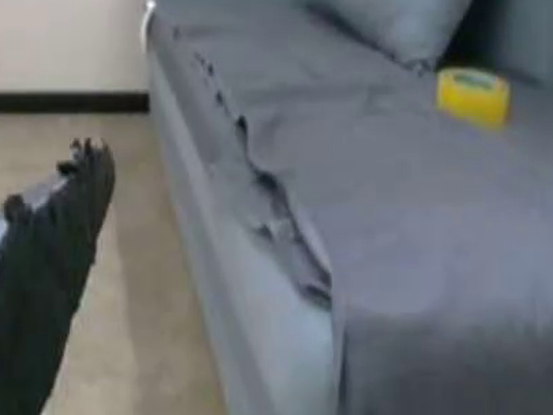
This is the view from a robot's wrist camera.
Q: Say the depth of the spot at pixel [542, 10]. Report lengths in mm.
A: Roughly 1224 mm from the viewpoint.
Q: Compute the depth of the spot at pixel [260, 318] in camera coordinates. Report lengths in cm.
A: I'd say 65.3 cm.
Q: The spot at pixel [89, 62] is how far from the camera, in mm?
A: 1903 mm, roughly.
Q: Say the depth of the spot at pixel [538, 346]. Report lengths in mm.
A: 576 mm.
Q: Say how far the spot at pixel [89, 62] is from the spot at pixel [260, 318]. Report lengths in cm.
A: That's roughly 140.4 cm.
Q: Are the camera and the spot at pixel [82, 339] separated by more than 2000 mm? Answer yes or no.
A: no
